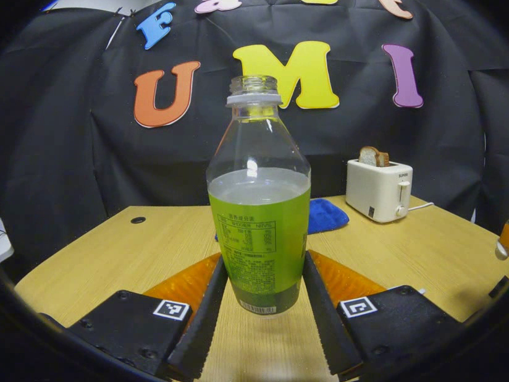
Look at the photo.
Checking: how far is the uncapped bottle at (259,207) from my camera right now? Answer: Approximately 8.8 cm.
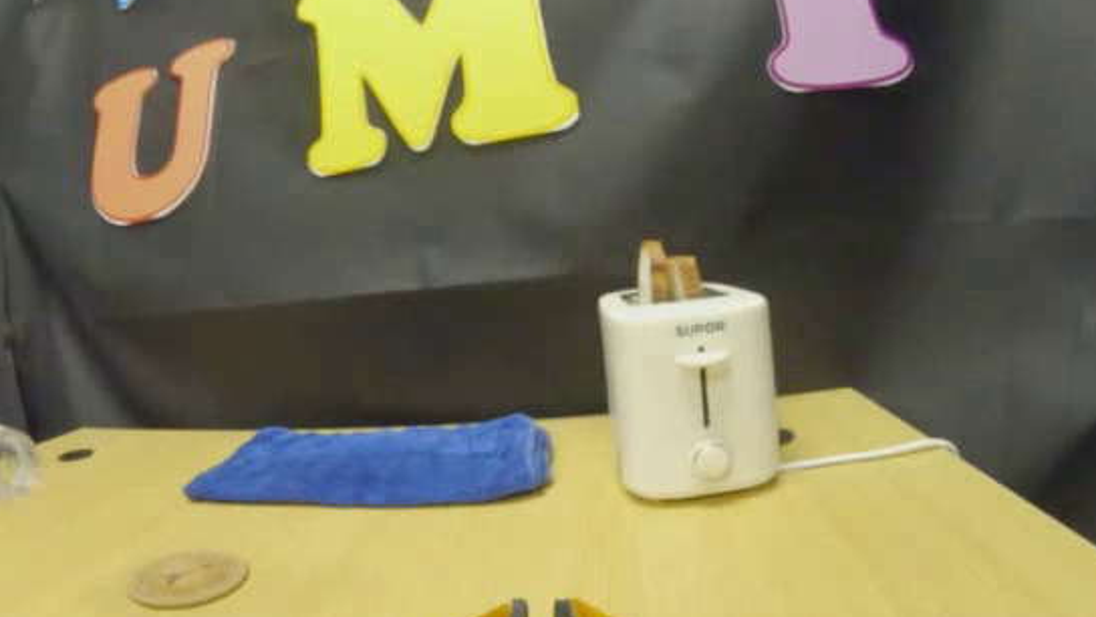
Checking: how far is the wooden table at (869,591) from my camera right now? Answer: Approximately 28.9 cm.
